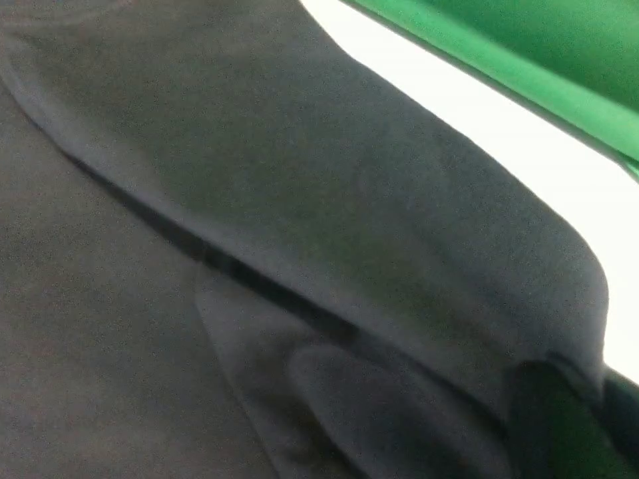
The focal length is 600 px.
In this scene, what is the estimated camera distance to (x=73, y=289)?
21.7cm

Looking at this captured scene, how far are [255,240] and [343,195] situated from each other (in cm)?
3.4

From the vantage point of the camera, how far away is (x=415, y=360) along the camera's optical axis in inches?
7.15

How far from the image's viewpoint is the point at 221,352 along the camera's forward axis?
202 mm

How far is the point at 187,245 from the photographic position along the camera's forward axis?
21.6cm

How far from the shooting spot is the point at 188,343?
207 millimetres

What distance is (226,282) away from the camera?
0.209m

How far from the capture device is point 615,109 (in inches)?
8.28

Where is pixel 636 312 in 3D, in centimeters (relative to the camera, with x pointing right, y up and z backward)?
(10.8, -2.5, -20.3)

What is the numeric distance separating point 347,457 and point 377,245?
0.067m

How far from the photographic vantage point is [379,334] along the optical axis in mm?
187

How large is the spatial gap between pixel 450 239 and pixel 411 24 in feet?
0.293

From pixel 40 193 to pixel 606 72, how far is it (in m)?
0.206

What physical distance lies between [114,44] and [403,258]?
141 mm

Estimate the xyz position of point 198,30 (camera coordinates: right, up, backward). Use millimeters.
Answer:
(-47, 81, -237)

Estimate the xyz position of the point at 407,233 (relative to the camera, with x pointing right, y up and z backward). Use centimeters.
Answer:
(2.9, 0.2, -19.8)

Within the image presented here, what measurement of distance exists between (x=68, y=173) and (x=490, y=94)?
160mm

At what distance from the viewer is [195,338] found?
207mm
